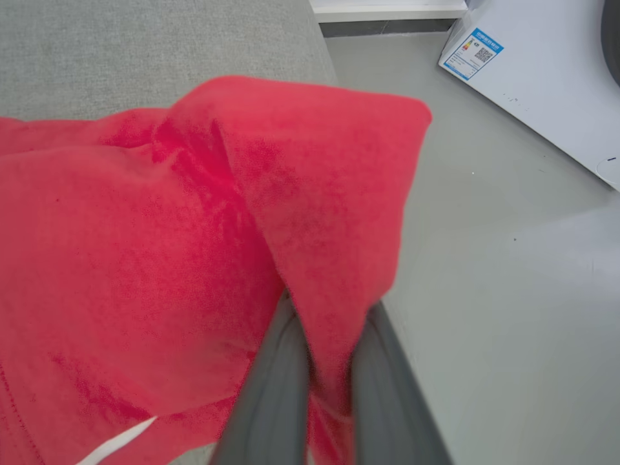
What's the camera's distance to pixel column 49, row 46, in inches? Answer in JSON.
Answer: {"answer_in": 7.3}
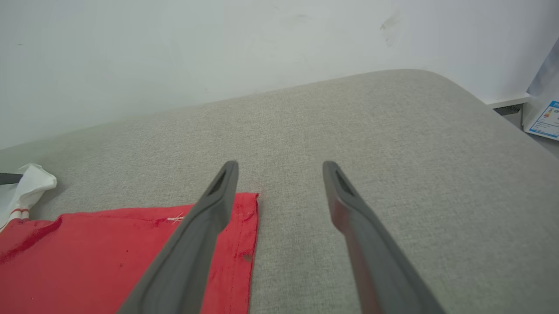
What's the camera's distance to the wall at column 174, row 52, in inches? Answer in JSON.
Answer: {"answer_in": 19.9}
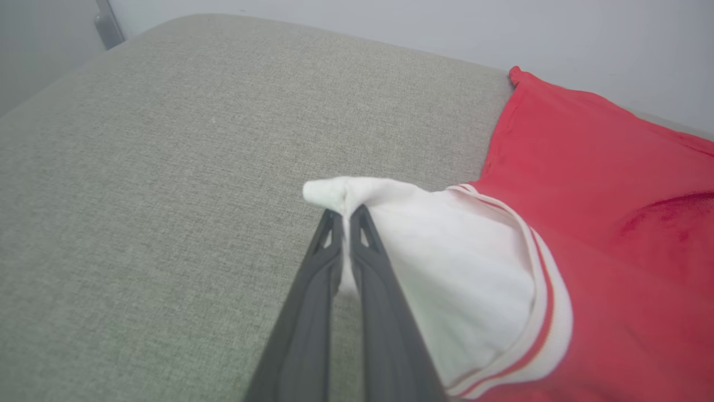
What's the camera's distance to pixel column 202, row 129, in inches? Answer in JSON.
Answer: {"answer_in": 8.2}
